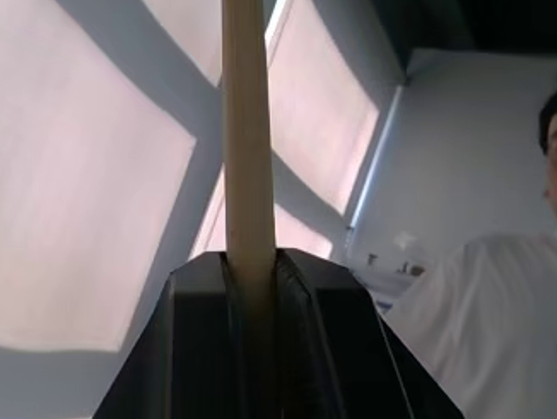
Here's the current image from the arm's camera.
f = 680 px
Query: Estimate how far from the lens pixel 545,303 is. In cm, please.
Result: 104.6 cm
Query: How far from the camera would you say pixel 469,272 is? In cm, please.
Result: 112.4 cm
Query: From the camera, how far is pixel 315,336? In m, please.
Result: 0.073 m
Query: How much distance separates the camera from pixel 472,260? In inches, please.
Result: 44.7 in
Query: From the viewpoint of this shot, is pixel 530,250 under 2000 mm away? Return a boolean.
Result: true
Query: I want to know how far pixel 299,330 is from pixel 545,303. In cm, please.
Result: 104.9 cm
